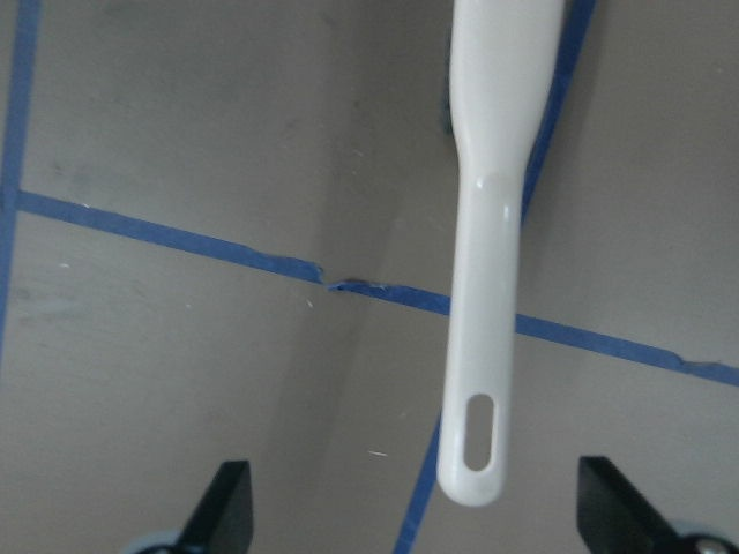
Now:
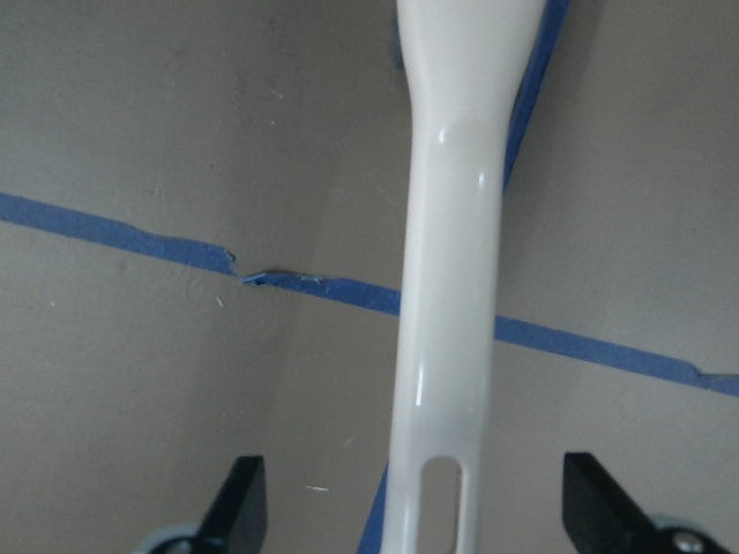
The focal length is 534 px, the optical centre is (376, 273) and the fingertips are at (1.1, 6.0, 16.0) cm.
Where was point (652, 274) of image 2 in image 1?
[640, 281]
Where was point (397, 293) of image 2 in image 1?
[444, 297]
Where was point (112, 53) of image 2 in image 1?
[244, 126]
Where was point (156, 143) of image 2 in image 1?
[271, 188]
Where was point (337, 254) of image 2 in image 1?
[398, 267]
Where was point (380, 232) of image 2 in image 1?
[430, 251]
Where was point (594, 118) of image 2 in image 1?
[589, 166]
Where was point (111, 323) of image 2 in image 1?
[229, 321]
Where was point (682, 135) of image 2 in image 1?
[658, 176]
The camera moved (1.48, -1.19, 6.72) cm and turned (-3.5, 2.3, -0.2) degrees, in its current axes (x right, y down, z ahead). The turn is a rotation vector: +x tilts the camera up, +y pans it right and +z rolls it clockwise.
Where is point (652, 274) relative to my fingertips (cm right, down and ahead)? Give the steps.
In image 1: (640, 281)
Lens distortion: small
Without the rotation = (640, 281) rotated by (3.5, -2.3, 0.2) degrees = (614, 249)
Shift in x = 614 − 652 = -38 px
Pixels from centre = 614 − 376 = 238 px
Depth = (focal length × move right − pixels from centre × move ahead) / shift = (534 × 1.48 − 238 × 6.72) / (-38) = (790.32 − 1599.36) / (-38) = -809.04 / (-38) = 21.3 cm
Right of the camera = (x − centre x) × depth / focal length = (652 − 376) × 21.3 / 534 = 11.0 cm
Down from the camera = (y − centre y) × depth / focal length = (274 − 273) × 21.3 / 534 = 0.0 cm
Offset = (right, down, depth) − fingertips = (11.0, 0.0, 21.3) − (1.1, 6.0, 16.0) = (9.9, -6.0, 5.3) cm
Between the fingers? no
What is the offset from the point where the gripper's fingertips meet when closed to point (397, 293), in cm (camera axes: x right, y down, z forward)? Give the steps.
In image 1: (444, 297)
Lens distortion: small
Without the rotation = (444, 297) rotated by (3.5, -2.3, 0.2) degrees = (422, 265)
Shift in y = 265 − 293 = -28 px
Pixels from centre = 265 − 273 = -8 px
Depth = (focal length × move down − pixels from centre × move ahead) / shift = (534 × (-1.19) − (-8) × 6.72) / (-28) = (-635.46 − (-53.76)) / (-28) = -581.7 / (-28) = 20.8 cm
Right of the camera = (x − centre x) × depth / focal length = (397 − 376) × 20.8 / 534 = 0.8 cm
Down from the camera = (y − centre y) × depth / focal length = (293 − 273) × 20.8 / 534 = 0.8 cm
Offset = (right, down, depth) − fingertips = (0.8, 0.8, 20.8) − (1.1, 6.0, 16.0) = (-0.3, -5.2, 4.8) cm
Between the fingers? no
